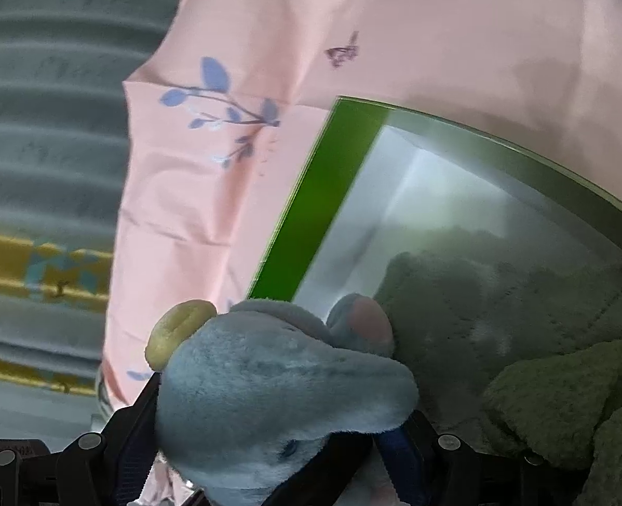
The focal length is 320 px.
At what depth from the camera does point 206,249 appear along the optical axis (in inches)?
20.95

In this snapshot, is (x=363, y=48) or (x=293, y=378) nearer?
(x=293, y=378)

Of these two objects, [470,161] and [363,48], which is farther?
[363,48]

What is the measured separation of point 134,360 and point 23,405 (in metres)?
1.158

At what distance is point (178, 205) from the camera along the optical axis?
1.611ft

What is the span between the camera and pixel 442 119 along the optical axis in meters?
0.102

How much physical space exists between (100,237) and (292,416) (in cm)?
107.0

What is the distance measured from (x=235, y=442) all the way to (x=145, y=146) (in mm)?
528

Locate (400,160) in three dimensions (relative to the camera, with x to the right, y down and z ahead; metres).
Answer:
(0.059, -0.061, 0.199)

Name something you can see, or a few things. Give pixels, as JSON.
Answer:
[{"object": "nubby sage-green terry towel", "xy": [592, 406]}]

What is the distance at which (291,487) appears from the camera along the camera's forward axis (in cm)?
7.7

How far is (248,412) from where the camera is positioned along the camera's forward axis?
7.3 centimetres

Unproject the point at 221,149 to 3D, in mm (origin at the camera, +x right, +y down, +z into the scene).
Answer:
(-125, -154, 440)

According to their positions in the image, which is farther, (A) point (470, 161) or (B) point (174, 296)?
(B) point (174, 296)

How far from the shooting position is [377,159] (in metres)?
0.193

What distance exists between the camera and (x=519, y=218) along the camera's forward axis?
0.138 metres

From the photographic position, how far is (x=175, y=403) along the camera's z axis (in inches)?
3.04

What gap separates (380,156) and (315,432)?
0.166 meters
